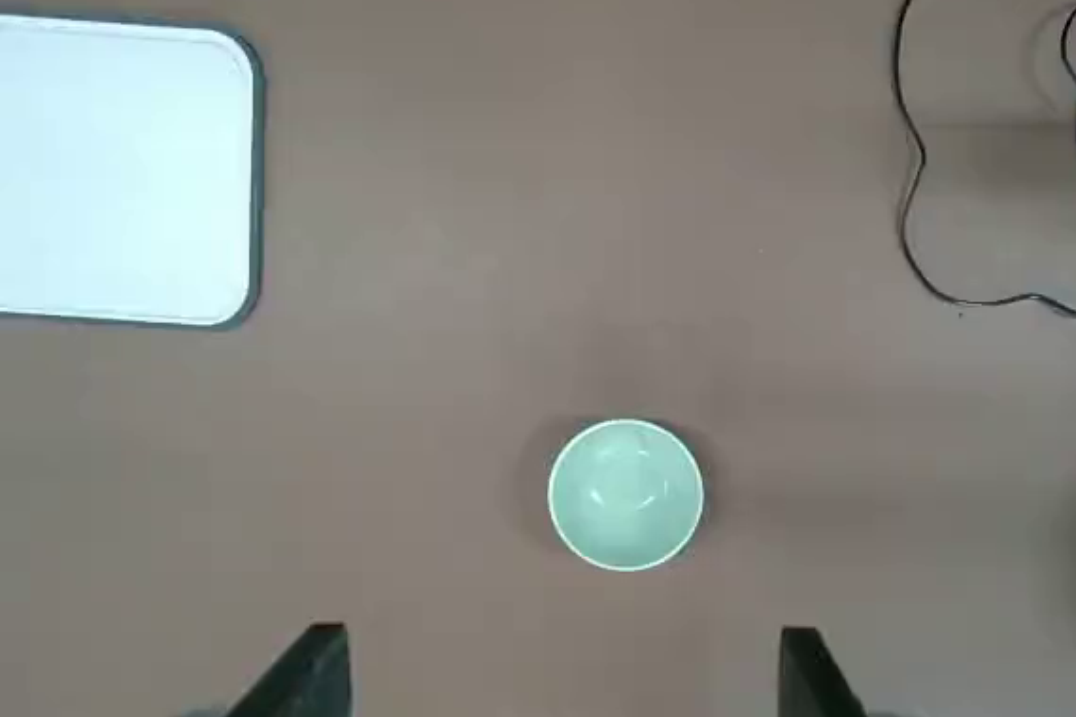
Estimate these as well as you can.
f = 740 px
**Any idea how wide the small green bowl at (627, 491) is, in inches? Tell me briefly.**
To fit around the small green bowl at (627, 491), the fingers should spread 5.0in.

**camera to the small green bowl at (627, 491) distance pls
In inches, please. Tell me briefly.**
The small green bowl at (627, 491) appears at a camera distance of 24.3in.

